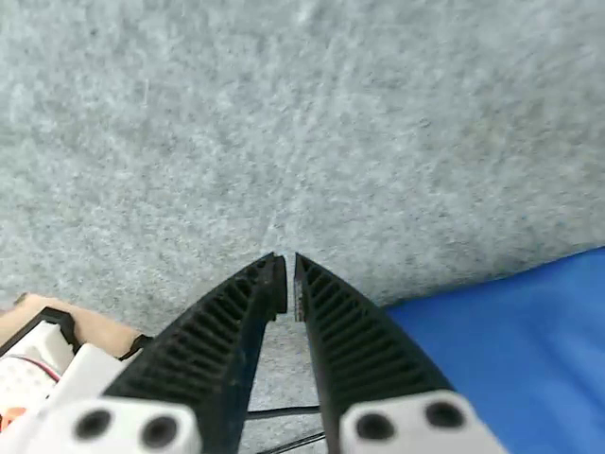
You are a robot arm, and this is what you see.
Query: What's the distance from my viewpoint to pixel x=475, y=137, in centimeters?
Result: 18.6 centimeters
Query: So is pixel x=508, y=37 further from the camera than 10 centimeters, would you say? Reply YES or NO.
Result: YES
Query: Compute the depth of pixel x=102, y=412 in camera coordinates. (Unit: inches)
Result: 3.0 inches
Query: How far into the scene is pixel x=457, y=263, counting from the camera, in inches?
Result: 8.5 inches
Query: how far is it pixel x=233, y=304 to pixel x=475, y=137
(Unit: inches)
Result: 5.2 inches
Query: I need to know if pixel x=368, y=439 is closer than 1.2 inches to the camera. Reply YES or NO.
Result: NO
